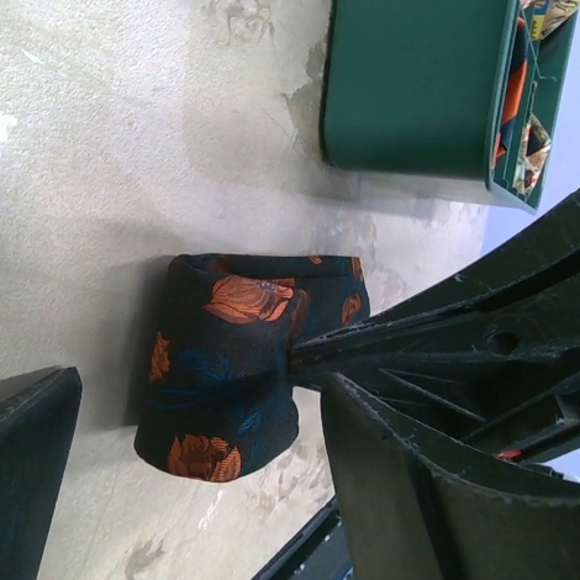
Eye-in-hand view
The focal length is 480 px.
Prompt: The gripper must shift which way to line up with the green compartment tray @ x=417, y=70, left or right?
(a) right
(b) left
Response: a

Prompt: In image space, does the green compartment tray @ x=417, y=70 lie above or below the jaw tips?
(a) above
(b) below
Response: a

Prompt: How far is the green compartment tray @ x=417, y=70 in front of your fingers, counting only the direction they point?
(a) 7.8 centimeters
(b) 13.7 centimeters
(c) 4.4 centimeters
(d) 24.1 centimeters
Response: b

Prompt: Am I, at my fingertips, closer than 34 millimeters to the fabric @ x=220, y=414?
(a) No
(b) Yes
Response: b

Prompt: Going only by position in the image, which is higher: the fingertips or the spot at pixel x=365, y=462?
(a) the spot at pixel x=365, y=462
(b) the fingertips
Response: b

